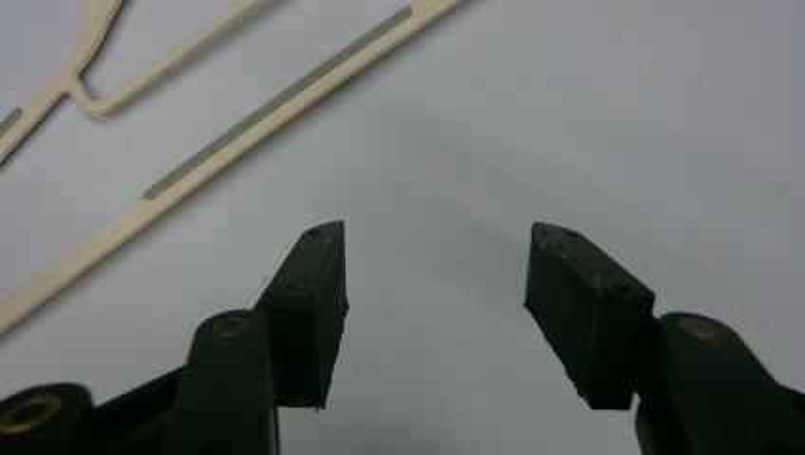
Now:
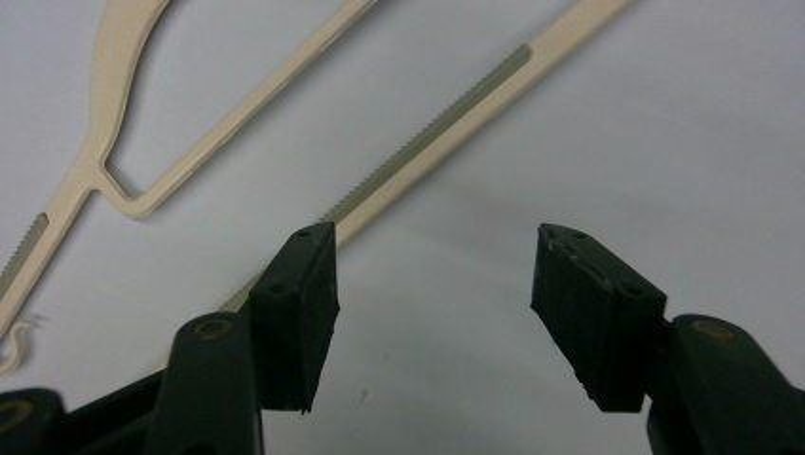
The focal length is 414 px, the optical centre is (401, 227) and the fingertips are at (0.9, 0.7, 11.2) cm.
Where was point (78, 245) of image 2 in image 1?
[42, 137]
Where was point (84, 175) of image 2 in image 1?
[60, 81]
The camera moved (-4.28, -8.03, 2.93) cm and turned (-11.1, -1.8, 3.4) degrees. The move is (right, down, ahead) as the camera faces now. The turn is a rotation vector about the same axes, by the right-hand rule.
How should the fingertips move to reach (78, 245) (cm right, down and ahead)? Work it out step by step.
Same point in image 1: (42, 137)
Lens distortion: small
Without the rotation = (42, 137) rotated by (11.1, 1.8, -3.4) degrees = (37, 74)
Disparity in y = 74 − 245 = -171 px
Pixels from centre = 74 − 227 = -153 px
Depth = (focal length × move down − pixels from centre × move ahead) ÷ disparity = (414 × (-8.03) − (-153) × 2.93) ÷ (-171) = (-3324.42 − (-448.29)) ÷ (-171) = -2876.13 ÷ (-171) = 16.8 cm
Right of the camera ≈ -13.3 cm
Down from the camera ≈ 0.8 cm
Offset = (right, down, depth) − fingertips = (-13.3, 0.8, 16.8) − (0.9, 0.7, 11.2) = (-14.2, 0.1, 5.6) cm
Between the fingers? no
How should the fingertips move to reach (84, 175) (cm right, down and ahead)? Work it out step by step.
Same point in image 1: (60, 81)
Lens distortion: small
Without the rotation = (60, 81) rotated by (11.1, 1.8, -3.4) degrees = (42, 11)
Disparity in y = 11 − 175 = -164 px
Pixels from centre = 11 − 227 = -216 px
Depth = (focal length × move down − pixels from centre × move ahead) ÷ disparity = (414 × (-8.03) − (-216) × 2.93) ÷ (-164) = (-3324.42 − (-632.88)) ÷ (-164) = -2691.54 ÷ (-164) = 16.4 cm
Right of the camera = (x − centre x) × depth ÷ focal length = (84 − 401) × 16.4 ÷ 414 = -12.6 cm
Down from the camera = (y − centre y) × depth ÷ focal length = (175 − 227) × 16.4 ÷ 414 = -2.1 cm
Offset = (right, down, depth) − fingertips = (-12.6, -2.1, 16.4) − (0.9, 0.7, 11.2) = (-13.5, -2.8, 5.2) cm
Between the fingers? no
